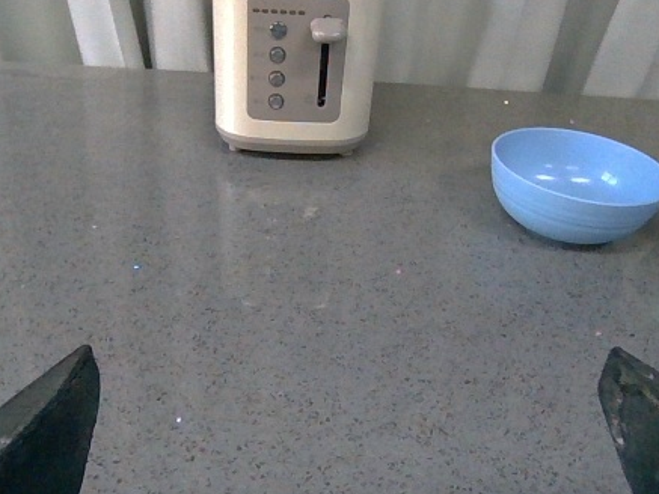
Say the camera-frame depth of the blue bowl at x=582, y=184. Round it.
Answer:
about 21 inches
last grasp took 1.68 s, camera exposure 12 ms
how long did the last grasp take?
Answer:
the last grasp took 1.68 s.
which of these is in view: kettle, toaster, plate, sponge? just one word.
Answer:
toaster
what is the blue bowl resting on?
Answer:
the blue bowl is on a grey speckled countertop.
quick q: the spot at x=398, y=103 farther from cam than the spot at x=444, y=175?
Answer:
yep
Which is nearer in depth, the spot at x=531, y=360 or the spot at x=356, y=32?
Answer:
the spot at x=531, y=360
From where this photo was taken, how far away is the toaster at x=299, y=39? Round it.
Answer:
about 20 inches
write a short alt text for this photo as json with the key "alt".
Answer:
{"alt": "a cream toaster and a blue bowl on a speckled grey counter, with dark gripper fingers at the lower corners"}
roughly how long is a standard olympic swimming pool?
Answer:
an olympic swimming pool is 50 metres long.
